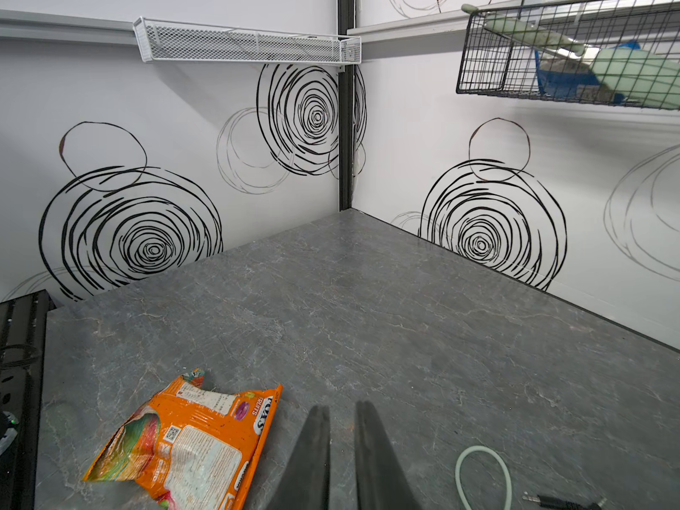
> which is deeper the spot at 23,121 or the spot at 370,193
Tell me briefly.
The spot at 370,193, it's more distant.
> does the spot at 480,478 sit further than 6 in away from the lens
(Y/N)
Y
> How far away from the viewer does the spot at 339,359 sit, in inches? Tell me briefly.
15.9 in.
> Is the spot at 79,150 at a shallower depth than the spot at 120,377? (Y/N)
N
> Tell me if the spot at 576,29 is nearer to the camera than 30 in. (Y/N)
Y
